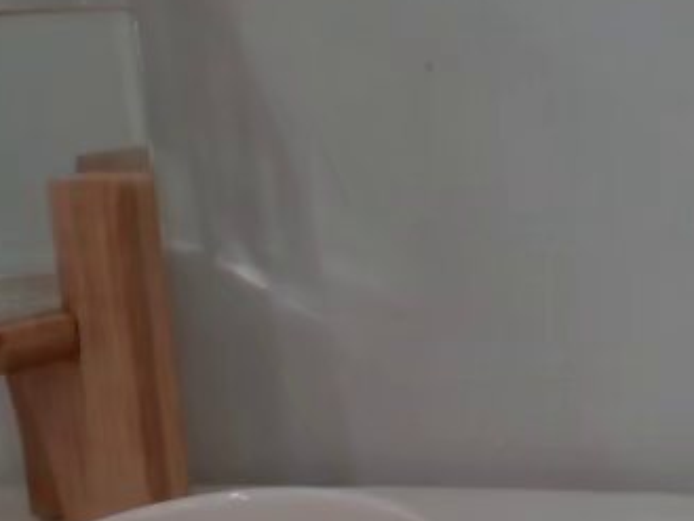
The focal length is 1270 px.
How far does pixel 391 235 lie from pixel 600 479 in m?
0.120

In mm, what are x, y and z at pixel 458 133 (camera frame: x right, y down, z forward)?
(42, -47, 472)

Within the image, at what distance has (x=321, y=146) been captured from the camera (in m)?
0.490

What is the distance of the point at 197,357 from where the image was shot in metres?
0.528

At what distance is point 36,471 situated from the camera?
0.506 metres

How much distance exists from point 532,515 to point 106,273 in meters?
0.182

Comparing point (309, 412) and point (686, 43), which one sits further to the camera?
point (309, 412)

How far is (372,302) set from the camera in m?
0.497

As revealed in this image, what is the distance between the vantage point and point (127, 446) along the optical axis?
1.224ft

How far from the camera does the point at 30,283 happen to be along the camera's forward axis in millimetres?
385

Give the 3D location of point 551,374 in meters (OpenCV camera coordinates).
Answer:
(0.077, 0.043, 0.479)

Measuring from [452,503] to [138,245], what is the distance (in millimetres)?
178

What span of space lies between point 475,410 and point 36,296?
18.3cm

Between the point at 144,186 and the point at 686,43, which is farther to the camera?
the point at 686,43

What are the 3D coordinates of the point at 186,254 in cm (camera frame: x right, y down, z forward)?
(-6.5, -0.3, 51.9)

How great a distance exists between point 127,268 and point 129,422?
0.146ft

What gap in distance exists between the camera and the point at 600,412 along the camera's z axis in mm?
475

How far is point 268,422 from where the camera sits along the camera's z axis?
522 millimetres

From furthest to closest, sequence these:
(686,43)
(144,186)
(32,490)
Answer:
(32,490), (686,43), (144,186)

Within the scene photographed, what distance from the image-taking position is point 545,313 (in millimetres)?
475

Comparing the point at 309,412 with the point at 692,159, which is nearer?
the point at 692,159

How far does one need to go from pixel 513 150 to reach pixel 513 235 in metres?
0.032

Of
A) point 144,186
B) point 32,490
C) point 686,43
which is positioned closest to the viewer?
point 144,186
